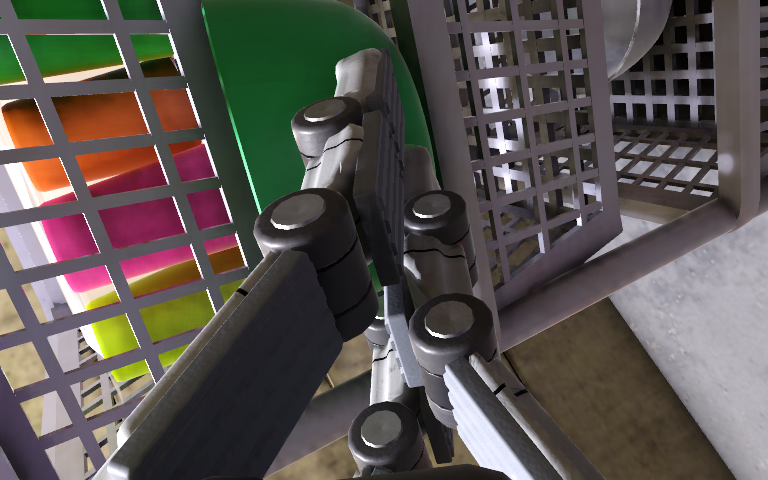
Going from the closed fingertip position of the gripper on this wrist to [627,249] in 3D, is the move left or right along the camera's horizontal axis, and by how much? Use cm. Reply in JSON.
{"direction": "right", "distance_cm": 10.2}

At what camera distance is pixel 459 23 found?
0.664 feet

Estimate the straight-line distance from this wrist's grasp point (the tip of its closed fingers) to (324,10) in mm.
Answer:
66

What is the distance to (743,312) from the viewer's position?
451 mm

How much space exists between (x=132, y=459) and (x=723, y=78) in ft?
0.936

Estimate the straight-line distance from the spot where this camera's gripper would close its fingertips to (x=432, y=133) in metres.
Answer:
0.049

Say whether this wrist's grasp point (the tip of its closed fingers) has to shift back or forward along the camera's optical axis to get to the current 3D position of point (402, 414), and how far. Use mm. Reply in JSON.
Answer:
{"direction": "back", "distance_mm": 32}

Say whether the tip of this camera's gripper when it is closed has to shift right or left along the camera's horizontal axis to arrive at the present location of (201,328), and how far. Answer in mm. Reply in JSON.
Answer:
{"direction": "left", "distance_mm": 63}

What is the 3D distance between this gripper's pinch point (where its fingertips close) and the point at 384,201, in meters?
0.059

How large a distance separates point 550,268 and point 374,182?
17.4 centimetres

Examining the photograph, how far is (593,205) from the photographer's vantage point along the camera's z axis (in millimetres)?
260

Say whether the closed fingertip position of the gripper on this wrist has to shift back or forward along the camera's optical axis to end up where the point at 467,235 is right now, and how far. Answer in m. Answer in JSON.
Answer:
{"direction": "back", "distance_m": 0.022}

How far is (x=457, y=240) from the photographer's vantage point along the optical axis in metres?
0.130

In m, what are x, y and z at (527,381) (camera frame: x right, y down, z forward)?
(0.125, 0.123, 0.519)

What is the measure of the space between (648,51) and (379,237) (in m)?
0.377

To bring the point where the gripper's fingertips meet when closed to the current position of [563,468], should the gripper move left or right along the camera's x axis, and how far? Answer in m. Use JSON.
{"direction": "right", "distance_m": 0.018}

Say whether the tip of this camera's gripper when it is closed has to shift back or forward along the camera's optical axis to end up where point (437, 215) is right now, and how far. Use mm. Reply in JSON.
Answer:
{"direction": "back", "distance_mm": 26}

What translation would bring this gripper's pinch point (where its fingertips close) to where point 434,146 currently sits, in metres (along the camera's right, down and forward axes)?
(0.011, -0.023, 0.042)

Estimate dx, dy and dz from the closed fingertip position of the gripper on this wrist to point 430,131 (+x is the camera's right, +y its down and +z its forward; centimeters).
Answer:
(1.0, -2.7, 4.0)

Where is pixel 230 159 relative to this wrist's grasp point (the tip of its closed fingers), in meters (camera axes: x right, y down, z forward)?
(-0.053, -0.017, 0.031)
